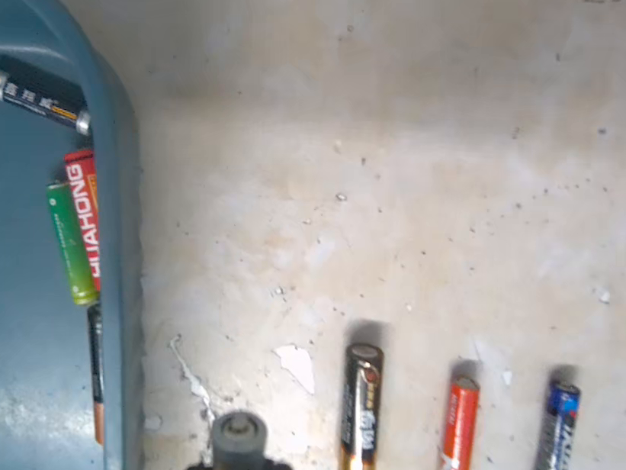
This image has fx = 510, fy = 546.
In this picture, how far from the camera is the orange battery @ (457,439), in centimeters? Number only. 20
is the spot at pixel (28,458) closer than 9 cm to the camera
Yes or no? no
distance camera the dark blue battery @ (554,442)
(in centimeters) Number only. 21
